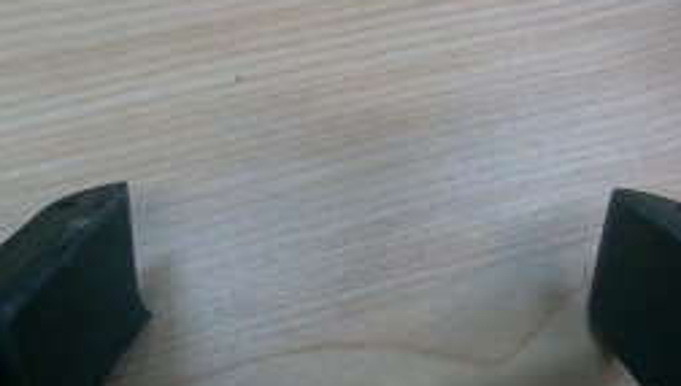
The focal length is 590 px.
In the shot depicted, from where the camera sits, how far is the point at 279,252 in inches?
4.09

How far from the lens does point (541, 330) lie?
3.93 inches

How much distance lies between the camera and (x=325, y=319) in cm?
9.9

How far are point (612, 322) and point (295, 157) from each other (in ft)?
0.20

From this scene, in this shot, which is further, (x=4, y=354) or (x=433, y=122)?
(x=433, y=122)

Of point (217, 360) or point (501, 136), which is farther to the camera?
point (501, 136)

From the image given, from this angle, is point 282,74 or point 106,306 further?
point 282,74

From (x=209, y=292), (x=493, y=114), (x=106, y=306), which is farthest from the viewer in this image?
(x=493, y=114)

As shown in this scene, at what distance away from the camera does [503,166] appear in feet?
0.38

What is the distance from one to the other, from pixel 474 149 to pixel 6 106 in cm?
9.4

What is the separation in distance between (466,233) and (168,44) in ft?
0.24

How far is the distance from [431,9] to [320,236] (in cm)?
6.1

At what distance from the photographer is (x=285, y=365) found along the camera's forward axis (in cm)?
9.5

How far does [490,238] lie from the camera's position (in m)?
0.11

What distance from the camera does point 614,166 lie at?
0.380 feet

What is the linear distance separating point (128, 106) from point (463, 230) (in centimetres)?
7.0

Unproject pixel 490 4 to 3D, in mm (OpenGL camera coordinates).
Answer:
(34, 43, -134)

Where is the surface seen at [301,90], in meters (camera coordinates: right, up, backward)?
(-0.008, 0.021, -0.120)

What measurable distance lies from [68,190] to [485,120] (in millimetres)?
82

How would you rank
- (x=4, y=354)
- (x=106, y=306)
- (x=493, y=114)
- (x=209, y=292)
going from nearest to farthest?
(x=4, y=354) < (x=106, y=306) < (x=209, y=292) < (x=493, y=114)

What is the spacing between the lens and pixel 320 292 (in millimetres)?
101

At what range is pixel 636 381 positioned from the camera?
3.68 inches

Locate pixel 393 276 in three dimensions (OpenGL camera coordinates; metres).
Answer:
(0.009, -0.015, -0.103)
